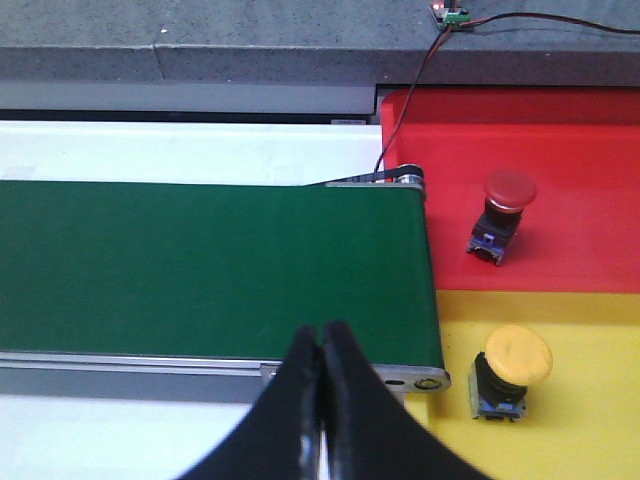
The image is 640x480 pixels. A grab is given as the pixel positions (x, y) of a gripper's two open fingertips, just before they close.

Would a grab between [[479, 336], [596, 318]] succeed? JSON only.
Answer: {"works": false, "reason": "slips"}

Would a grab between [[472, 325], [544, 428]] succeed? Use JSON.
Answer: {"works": true}

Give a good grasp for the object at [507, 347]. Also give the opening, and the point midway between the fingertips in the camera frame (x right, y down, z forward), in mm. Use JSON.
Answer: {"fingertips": [[463, 345], [552, 403]], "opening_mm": 60, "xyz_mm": [120, 92, 314]}

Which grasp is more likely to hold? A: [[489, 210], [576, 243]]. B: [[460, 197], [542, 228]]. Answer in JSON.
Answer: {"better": "B", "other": "finger_hits_object"}

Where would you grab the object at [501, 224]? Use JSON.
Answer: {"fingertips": [[463, 200], [539, 224]]}

